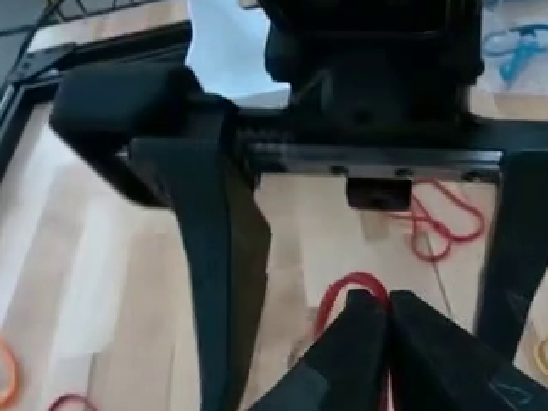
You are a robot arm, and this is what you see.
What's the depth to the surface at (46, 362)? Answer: Around 37.8 centimetres.
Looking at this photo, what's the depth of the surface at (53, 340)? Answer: Around 38.9 centimetres.
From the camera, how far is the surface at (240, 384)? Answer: Around 15.0 centimetres.
